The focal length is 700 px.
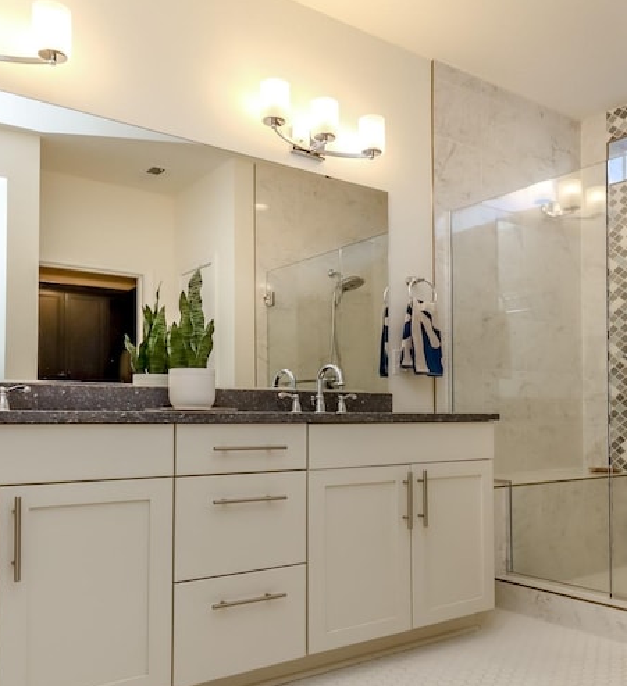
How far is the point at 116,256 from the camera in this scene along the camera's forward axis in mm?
2268

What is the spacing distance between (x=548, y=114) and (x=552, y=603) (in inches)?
96.0

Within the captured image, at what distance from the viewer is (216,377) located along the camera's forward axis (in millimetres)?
2391

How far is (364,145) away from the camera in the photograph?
2801 millimetres

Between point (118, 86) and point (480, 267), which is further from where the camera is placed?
point (480, 267)

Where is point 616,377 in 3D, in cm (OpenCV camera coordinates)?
(135, 15, 309)

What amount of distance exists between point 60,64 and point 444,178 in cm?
170

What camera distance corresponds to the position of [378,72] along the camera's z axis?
299cm

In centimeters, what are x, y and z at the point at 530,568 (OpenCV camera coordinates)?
(92, 96, 293)

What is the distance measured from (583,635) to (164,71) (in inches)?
97.0

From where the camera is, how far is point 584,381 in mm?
3400

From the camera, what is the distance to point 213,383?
2.25 meters

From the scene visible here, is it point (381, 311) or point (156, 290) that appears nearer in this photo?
point (156, 290)

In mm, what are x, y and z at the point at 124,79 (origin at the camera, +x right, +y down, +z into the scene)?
(-610, -851, 2311)

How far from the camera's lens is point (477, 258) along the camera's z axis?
10.6 ft

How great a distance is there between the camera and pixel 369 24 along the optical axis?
2891 millimetres

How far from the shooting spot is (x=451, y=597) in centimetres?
233

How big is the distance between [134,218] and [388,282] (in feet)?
3.67

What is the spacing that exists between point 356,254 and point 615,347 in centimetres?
127

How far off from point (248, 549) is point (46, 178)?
4.13ft
